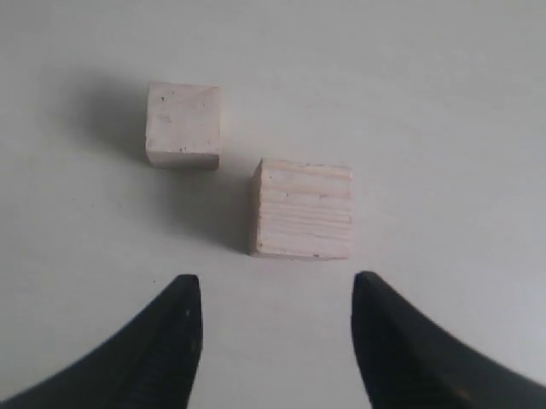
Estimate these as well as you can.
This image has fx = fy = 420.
- the point at [390, 337] vs the point at [241, 121] closest: point at [390, 337]
- measured depth of the point at [76, 148] (centimetres): 26.0
- camera-to-point at [403, 252] distance (centimetres): 27.5
- estimated depth of the point at [258, 302] (centimetres): 25.6
- depth of the point at [514, 334] (centimetres): 27.4
- lens-to-point at [138, 216] distance (centimetres): 25.7
- real distance the point at [76, 148] to the point at [390, 337] (centimetres): 23.1
- est. distance the point at [403, 252] to the point at [138, 216] (centimetres): 17.0
